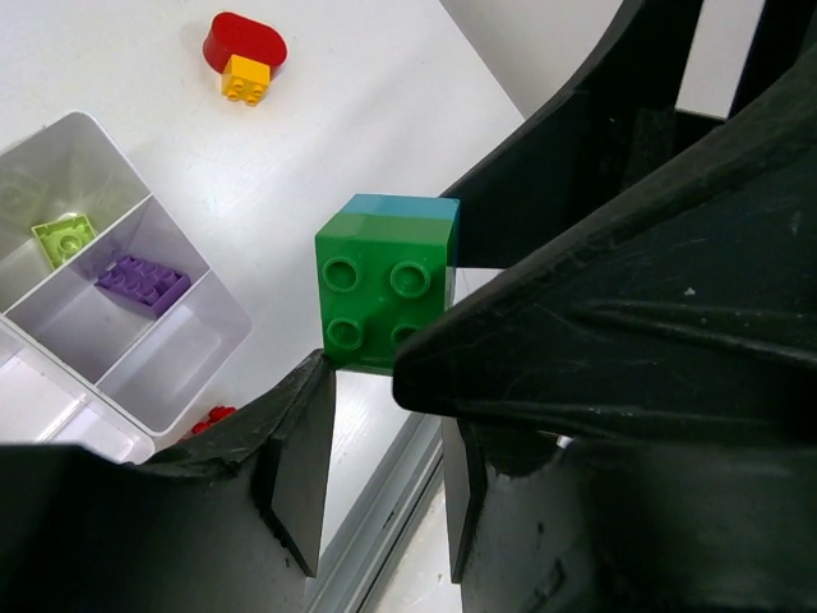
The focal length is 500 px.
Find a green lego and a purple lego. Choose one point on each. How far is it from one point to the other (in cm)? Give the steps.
Green lego: at (384, 264), depth ≈ 12.0 cm
Purple lego: at (151, 286), depth ≈ 32.1 cm
Gap across the image ≈ 16.0 cm
Depth gap = 32.1 - 12.0 = 20.1 cm
Total distance = √(gap across the image² + depth gap²) = √(16.0² + 20.1²) = 25.7 cm
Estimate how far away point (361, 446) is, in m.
0.444
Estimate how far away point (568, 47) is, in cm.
61.9
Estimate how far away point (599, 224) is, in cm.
7.6
